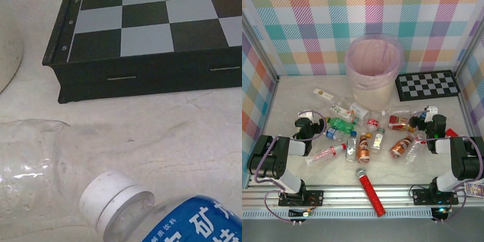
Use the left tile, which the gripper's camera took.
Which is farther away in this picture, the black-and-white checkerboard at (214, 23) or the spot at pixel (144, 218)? the black-and-white checkerboard at (214, 23)
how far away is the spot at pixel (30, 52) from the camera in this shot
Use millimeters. 315 millimeters
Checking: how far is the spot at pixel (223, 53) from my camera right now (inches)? 8.2 inches
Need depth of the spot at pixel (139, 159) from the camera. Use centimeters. 20.0 centimeters
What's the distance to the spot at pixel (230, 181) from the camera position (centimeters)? 17.8 centimeters
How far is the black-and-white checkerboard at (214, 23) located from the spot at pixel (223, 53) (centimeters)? 3.4 centimeters
